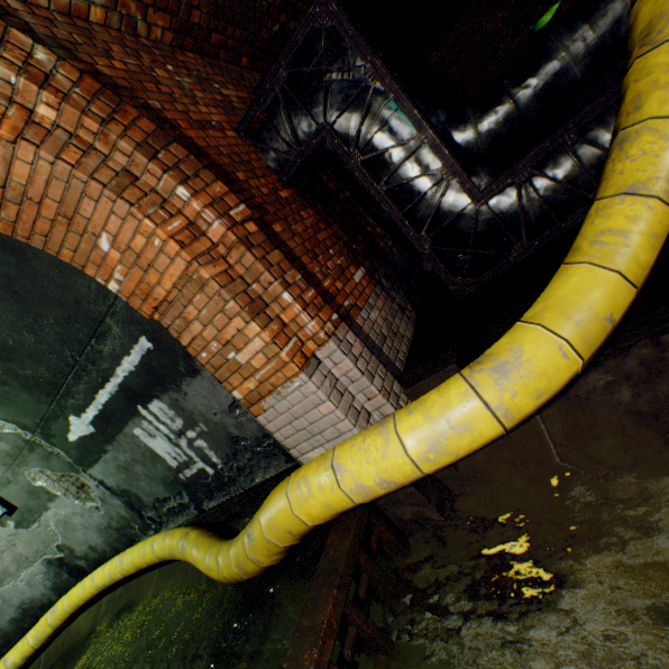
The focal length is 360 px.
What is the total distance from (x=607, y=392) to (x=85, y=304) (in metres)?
4.42

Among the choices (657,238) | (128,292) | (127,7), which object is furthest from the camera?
(127,7)

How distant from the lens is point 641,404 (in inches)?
80.9

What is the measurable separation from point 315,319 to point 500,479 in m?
1.67

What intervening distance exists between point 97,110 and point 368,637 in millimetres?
3459

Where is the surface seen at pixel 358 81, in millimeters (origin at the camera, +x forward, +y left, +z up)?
(3971, -259, 2754)

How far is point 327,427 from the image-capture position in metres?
2.59

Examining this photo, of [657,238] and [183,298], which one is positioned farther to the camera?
[183,298]

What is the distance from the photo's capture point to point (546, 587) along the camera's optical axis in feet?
6.01

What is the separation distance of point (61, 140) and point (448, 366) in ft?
9.24

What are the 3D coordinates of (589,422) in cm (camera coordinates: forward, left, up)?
(220, -155, -54)

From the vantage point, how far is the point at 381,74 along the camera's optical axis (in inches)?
117

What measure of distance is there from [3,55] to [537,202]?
12.1 ft

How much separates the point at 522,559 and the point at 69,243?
3.35 m

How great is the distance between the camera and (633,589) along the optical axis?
1.59 m

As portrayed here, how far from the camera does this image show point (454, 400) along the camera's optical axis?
1980 mm

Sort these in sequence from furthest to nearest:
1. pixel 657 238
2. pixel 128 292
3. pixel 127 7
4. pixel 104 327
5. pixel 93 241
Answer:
1. pixel 104 327
2. pixel 127 7
3. pixel 128 292
4. pixel 93 241
5. pixel 657 238

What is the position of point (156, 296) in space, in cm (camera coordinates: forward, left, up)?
(248, 124, 26)

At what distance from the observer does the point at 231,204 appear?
2579 mm

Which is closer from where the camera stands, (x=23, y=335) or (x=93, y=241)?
(x=93, y=241)

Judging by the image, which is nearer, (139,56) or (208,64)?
(139,56)

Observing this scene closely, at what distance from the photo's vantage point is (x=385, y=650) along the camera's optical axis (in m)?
2.05

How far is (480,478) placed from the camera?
2.52m
